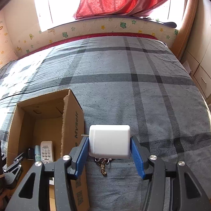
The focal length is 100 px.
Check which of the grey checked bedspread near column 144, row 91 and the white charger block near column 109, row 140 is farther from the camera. the grey checked bedspread
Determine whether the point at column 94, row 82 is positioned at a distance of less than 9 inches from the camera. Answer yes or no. no
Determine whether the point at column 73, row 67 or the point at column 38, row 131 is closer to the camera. the point at column 38, row 131
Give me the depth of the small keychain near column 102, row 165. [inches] 9.0 inches
